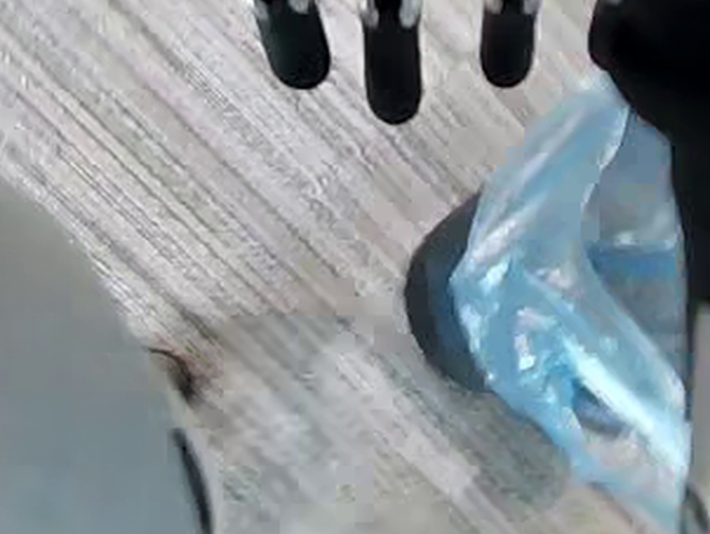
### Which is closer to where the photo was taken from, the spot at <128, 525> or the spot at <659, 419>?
The spot at <128, 525>

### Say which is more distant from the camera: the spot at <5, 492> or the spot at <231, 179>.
The spot at <231, 179>

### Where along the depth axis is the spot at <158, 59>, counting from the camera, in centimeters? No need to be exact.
Approximately 56cm

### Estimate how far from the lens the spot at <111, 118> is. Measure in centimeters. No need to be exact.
Approximately 55cm

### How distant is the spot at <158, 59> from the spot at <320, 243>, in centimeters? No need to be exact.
Approximately 18cm

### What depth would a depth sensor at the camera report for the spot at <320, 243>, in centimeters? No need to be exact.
Approximately 58cm

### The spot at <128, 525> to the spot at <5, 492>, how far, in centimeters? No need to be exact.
Approximately 3cm

